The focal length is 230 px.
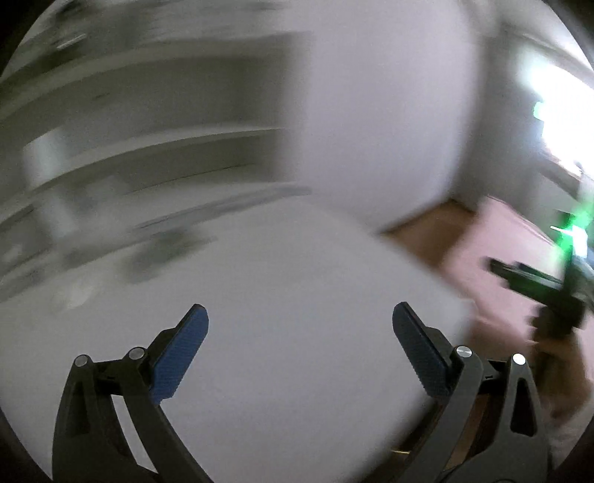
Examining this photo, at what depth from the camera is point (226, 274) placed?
0.845 ft

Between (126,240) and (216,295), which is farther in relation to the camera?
(126,240)

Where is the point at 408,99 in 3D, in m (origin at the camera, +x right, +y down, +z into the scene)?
(0.540, -0.692, 0.842)

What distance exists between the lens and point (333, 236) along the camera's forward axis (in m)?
0.34

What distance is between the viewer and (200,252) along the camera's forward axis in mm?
279

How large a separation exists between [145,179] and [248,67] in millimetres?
345

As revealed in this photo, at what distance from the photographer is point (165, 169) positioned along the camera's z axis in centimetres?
42.6

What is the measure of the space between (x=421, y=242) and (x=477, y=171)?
1.46 m

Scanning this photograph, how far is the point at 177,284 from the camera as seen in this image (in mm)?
232

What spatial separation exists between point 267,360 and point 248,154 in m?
0.50

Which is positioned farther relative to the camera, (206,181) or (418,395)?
(206,181)

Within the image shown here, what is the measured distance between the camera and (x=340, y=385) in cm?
16.7

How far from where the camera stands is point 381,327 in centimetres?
21.7

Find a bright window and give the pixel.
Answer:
[564, 112]

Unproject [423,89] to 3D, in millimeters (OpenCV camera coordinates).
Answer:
(676, -816, 870)

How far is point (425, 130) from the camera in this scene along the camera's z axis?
43.05 inches

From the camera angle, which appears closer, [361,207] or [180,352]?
[180,352]

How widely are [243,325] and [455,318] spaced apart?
0.827ft
